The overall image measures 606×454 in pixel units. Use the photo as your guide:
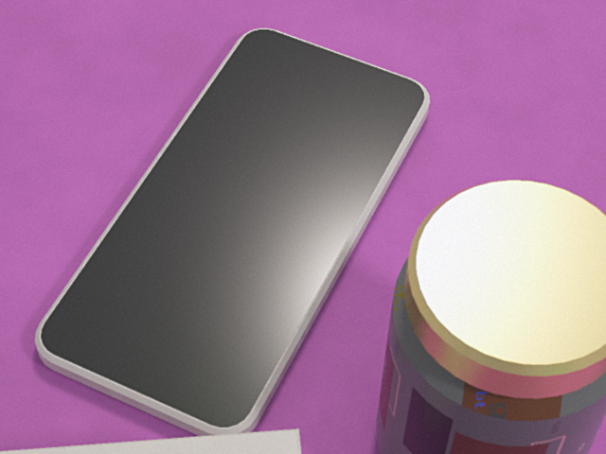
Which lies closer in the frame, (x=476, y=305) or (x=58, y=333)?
(x=476, y=305)

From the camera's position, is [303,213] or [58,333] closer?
[58,333]

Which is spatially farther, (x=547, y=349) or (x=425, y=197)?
(x=425, y=197)

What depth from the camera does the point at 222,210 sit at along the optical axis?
0.423 meters

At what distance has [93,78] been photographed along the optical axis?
467 millimetres

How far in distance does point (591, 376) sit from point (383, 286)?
0.406 feet

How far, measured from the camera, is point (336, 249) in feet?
1.359

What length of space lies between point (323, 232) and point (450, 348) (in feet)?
0.415

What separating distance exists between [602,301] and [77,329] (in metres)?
0.170

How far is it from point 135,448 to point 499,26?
247mm

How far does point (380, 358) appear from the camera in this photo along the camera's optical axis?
40.0 centimetres

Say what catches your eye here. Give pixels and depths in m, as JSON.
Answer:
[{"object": "phone", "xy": [235, 235], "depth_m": 0.417}]

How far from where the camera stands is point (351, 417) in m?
0.388

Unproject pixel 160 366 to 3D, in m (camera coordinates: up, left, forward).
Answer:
(-0.043, 0.044, 0.388)

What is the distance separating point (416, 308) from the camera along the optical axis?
1.000 feet

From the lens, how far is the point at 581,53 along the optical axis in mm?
477

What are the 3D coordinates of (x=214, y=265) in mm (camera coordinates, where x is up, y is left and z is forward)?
(-12, 29, 410)

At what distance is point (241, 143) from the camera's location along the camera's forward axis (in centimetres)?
43.9
